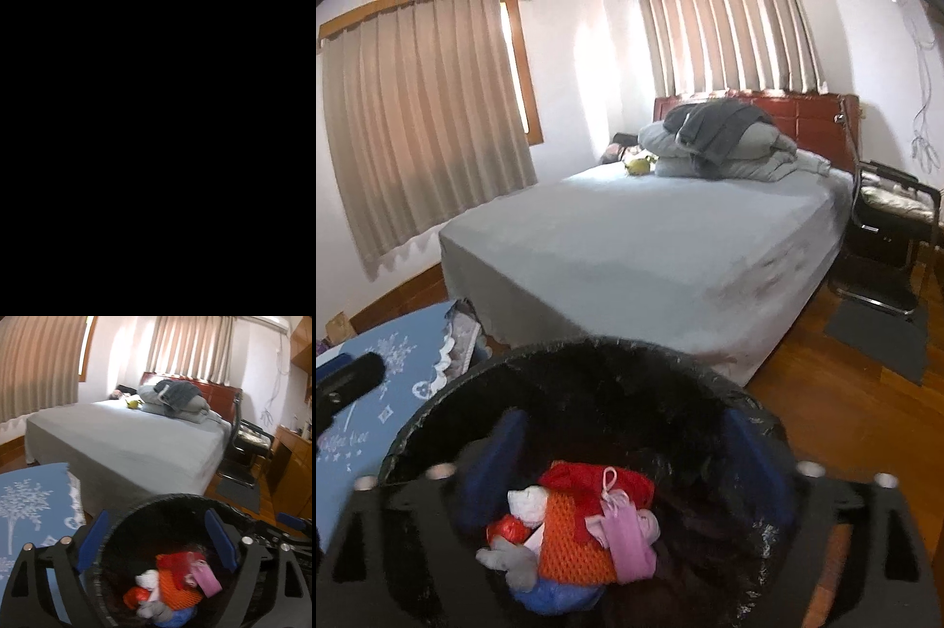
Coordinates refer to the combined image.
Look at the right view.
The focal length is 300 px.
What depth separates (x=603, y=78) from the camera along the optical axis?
2333 mm

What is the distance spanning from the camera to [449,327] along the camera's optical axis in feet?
1.37

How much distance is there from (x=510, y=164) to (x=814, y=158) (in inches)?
85.84

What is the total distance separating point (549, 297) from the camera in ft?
1.87

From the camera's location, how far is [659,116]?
7.598 feet

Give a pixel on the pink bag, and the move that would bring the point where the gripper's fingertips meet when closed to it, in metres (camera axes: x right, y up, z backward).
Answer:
[625, 532], offset (-0.003, -0.159, -0.095)

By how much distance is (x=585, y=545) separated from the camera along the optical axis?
0.23m

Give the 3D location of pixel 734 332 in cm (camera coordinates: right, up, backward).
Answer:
(20.1, -3.4, -54.8)

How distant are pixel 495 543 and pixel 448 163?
230.1 centimetres

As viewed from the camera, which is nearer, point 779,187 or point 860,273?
point 779,187

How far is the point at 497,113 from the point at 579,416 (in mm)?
2426

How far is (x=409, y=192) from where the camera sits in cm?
153.5

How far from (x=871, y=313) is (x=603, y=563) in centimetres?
138.9

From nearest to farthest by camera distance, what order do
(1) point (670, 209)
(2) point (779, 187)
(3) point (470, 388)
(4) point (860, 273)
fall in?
(3) point (470, 388) < (1) point (670, 209) < (2) point (779, 187) < (4) point (860, 273)

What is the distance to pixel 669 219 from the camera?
0.77 metres

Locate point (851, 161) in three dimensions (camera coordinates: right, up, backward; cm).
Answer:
(142.3, 100.8, -132.3)

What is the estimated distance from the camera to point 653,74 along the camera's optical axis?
2.01 m

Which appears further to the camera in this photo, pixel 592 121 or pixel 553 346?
pixel 592 121
